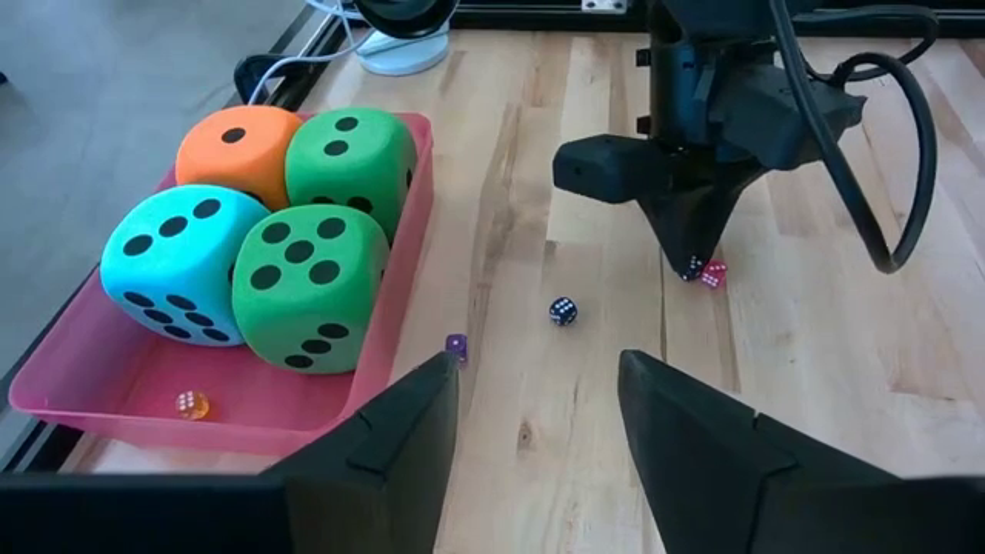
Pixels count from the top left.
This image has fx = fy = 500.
Measuring distance in pixels from the image's bottom edge, which of the orange die at (234, 146) or the tiny purple die at (562, 310) is closer?
The tiny purple die
If someone accidentally deleted half the image and the orange die at (234, 146) survived, which half went, right or left?
Right
Starting above the tiny purple die at (562, 310), does the gripper need to move left in the image to reach the orange die at (234, 146)?
Yes
Which side should I shove the pink tray at (103, 376) from, right or left, so it slides out of the frame across the closer side edge?
Right
